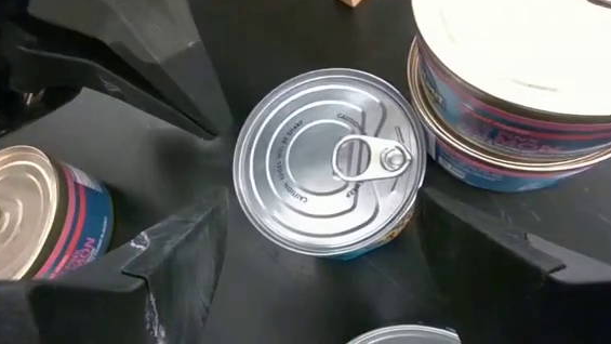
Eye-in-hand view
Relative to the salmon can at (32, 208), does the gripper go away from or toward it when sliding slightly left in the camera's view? toward
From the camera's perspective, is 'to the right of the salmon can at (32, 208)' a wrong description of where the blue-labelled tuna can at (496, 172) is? no
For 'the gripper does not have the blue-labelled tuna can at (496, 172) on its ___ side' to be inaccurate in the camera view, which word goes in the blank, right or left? right
